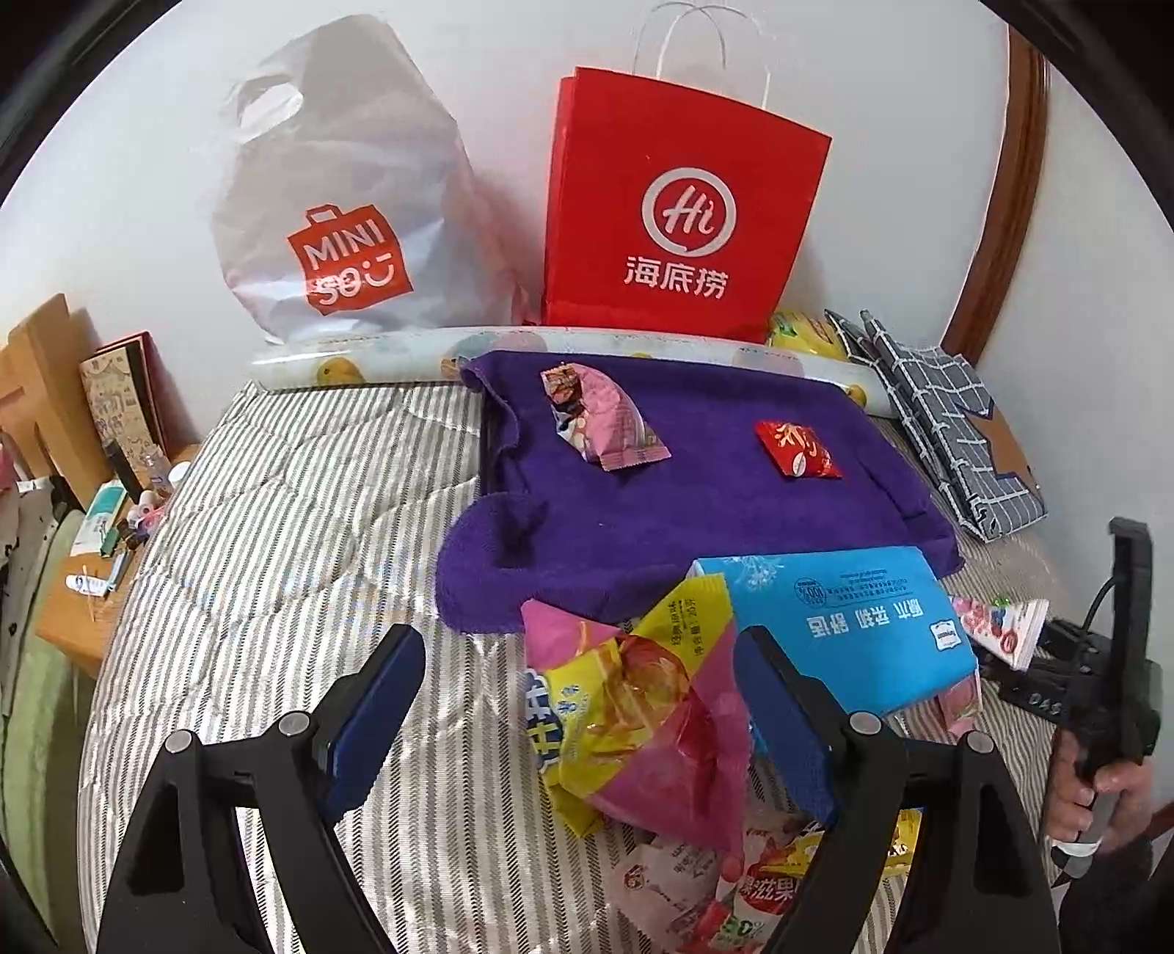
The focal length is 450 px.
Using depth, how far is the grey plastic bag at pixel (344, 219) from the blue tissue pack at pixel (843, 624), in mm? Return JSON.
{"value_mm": 396}
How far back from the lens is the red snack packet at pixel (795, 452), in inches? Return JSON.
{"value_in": 12.1}
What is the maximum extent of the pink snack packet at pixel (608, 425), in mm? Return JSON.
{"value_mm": 78}
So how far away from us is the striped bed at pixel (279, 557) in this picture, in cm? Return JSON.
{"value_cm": 22.0}
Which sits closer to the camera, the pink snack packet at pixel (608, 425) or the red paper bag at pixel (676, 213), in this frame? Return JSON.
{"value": "pink snack packet"}
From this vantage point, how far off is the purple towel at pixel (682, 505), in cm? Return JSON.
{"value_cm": 28.2}
